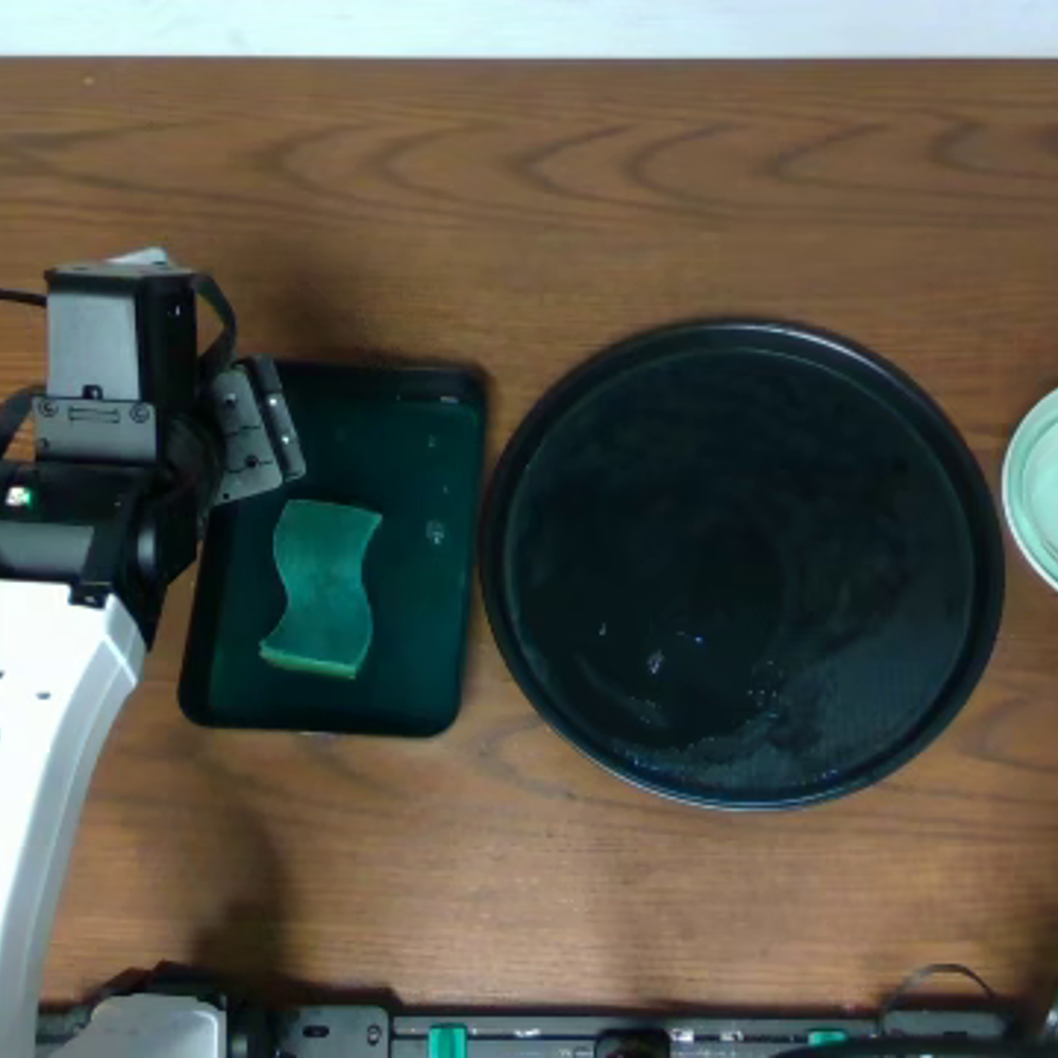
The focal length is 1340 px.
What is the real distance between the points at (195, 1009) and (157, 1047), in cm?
5.8
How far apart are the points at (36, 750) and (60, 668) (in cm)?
3.0
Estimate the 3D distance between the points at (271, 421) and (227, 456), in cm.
3.2
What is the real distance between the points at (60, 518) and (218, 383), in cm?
18.5
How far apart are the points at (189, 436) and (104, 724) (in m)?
0.168
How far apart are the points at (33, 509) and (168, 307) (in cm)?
11.0
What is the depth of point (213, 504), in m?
0.685
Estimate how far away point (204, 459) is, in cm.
62.3
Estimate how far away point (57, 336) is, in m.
0.538
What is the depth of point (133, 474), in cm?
51.4
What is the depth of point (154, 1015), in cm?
66.6
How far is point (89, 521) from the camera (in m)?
0.497
